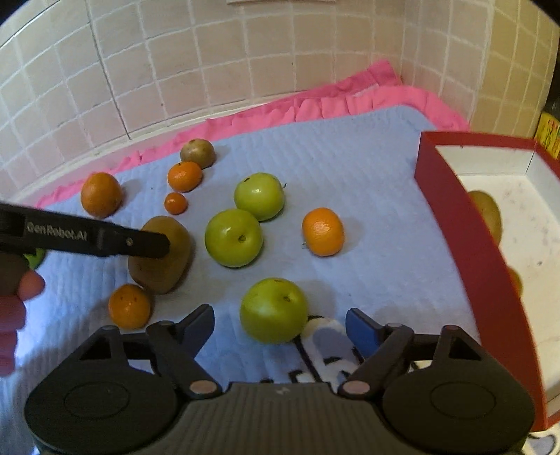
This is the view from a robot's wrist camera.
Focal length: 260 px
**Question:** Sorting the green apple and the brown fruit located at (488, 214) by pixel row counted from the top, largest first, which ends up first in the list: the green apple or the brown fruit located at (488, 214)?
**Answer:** the green apple

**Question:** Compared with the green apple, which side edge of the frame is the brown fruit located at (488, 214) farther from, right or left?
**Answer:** left

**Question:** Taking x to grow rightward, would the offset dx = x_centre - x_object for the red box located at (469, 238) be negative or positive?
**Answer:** negative

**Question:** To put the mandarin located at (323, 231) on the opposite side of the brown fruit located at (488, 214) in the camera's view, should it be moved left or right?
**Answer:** right

